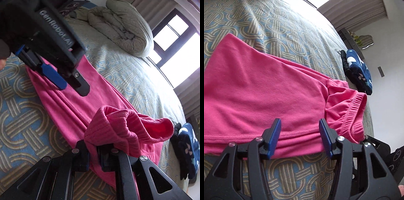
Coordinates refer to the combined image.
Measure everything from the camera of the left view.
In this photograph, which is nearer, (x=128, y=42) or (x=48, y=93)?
(x=48, y=93)

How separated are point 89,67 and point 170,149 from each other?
15.69 inches

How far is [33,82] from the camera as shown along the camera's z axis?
13.9cm

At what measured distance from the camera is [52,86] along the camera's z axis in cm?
15.2

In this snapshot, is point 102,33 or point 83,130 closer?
point 83,130

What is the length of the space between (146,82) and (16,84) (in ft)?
1.680

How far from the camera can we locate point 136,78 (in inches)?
15.64

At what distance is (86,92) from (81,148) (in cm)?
7.1

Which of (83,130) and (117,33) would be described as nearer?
(83,130)

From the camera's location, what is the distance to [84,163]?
6.2 centimetres

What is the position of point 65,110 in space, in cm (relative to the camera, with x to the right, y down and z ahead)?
(-5.3, 1.5, 13.7)

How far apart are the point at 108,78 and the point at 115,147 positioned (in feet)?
0.741

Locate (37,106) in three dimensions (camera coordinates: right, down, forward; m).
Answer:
(-0.100, 0.008, 0.128)

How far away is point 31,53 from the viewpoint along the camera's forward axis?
9.8cm

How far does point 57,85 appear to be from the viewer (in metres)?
0.144

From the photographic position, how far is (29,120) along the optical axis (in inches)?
4.26

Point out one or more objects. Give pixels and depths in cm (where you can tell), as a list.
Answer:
- rolled duvet (121, 29): 58.8 cm
- window (182, 51)
- waistband (118, 127): 7.4 cm

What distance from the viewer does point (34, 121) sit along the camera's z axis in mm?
112
